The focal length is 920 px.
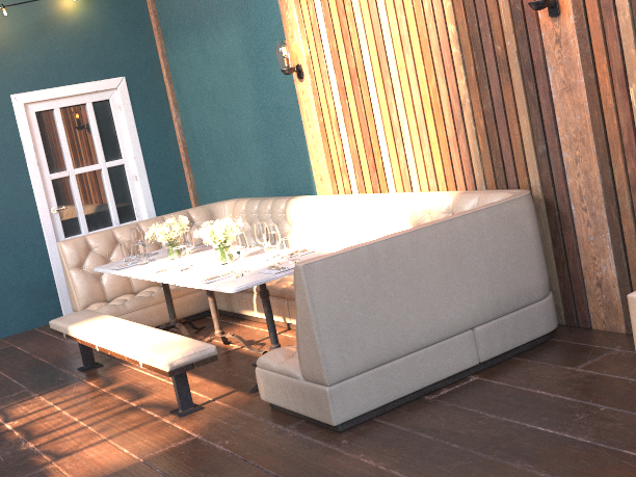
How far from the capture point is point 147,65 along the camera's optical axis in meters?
9.44

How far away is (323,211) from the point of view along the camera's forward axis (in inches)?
277

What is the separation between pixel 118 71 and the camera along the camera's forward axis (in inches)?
366

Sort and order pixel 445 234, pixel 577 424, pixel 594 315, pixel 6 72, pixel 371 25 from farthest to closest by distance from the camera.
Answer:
pixel 6 72 → pixel 371 25 → pixel 594 315 → pixel 445 234 → pixel 577 424

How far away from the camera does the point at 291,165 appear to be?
7.86 metres

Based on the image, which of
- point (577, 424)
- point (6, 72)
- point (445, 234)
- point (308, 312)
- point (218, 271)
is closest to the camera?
point (577, 424)

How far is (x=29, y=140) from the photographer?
8.85 metres

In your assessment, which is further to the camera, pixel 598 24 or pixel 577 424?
pixel 598 24

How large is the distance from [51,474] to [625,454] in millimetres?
2855

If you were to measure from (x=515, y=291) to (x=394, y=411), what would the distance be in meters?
1.00

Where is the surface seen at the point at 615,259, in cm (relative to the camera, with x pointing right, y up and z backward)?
(163, -11, -499)

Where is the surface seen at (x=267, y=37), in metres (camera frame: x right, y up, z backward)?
(-0.42, 1.68, -7.66)

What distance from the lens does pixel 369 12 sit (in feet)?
20.7

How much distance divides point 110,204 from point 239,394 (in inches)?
171

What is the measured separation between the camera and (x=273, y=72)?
7.72m

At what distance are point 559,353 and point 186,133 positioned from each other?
5.54 meters

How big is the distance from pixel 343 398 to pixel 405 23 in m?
2.70

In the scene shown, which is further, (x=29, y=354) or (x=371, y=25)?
(x=29, y=354)

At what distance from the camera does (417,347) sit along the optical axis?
4713 millimetres

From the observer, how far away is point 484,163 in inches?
224

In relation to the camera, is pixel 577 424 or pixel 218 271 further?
pixel 218 271

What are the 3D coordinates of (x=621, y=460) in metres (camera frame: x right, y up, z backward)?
(1.18, -0.87, -3.57)

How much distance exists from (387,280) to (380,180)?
217cm
